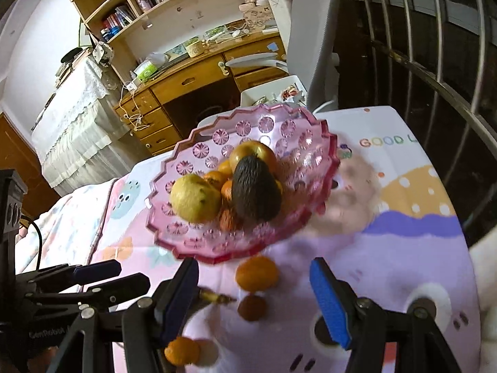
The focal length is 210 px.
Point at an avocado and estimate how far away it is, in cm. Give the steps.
Position in the image: (256, 193)
Edges: (241, 159), (266, 221)
Apparent size = √((266 − 241)² + (221 − 159)²) = 67 px
Real size ≈ 7.2 cm
Depth = focal length × real size / apparent size = 210 × 7.2 / 67 = 22.6 cm
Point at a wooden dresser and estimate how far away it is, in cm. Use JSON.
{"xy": [168, 126], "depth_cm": 123.6}
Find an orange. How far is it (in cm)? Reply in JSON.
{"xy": [183, 350], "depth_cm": 17.7}
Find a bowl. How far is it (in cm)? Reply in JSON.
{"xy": [301, 141], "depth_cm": 28.6}
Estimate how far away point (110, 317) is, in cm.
6.4
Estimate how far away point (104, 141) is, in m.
1.174
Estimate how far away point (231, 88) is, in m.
1.341
